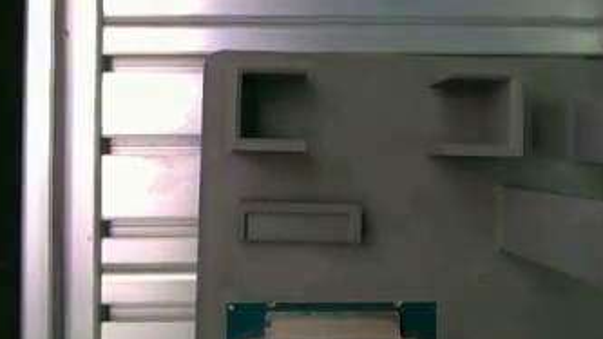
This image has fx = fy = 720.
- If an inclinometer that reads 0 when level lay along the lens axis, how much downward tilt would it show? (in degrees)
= 86
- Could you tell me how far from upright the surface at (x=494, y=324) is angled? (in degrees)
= 89
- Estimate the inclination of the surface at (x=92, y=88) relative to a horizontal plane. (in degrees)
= 0
